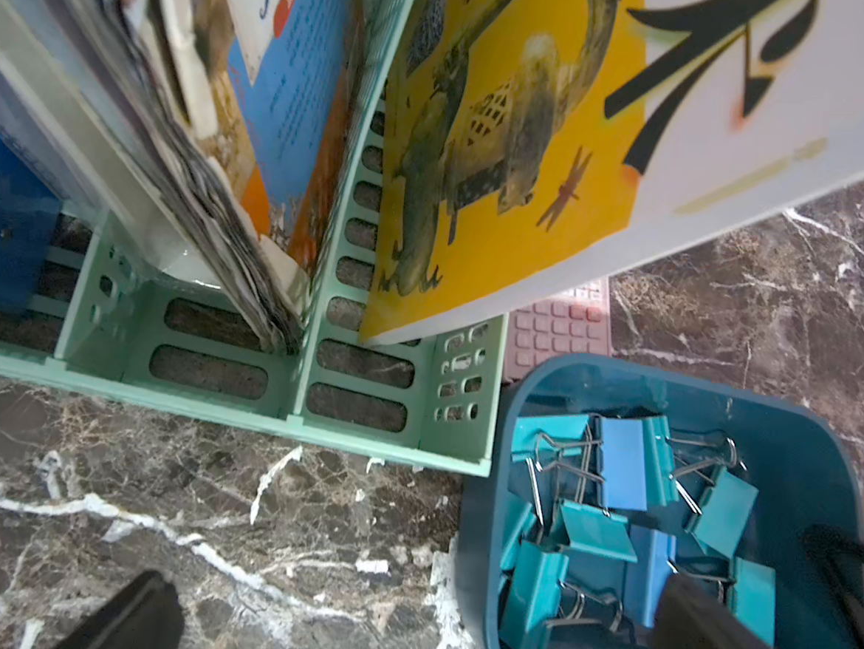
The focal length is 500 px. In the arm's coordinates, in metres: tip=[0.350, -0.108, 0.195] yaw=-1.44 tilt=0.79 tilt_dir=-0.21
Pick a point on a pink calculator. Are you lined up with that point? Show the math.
Pink calculator: at (563, 325)
Going straight down, the gripper lands at: (299, 512)
Error right in the picture ≈ 0.157 m
Error up in the picture ≈ 0.101 m
Picture right, in the arm's axes = (cos(yaw), sin(yaw)) = (cos(-1.44), sin(-1.44)) = (0.130, -0.991)
Picture up, in the arm's axes = (-sin(yaw), cos(yaw)) = (0.991, 0.130)
Move = error right × picture right + error up × picture up = 0.157 × (0.130, -0.991) + 0.101 × (0.991, 0.130) = (0.121, -0.142) m
Goal = tip + move = (0.350, -0.108) + (0.121, -0.142) = (0.471, -0.250) m
Length of the move = √(0.121² + (-0.142)²) = 0.187 m
Lined up (within 0.02 m)? 0.187 ≥ 0.02, so no
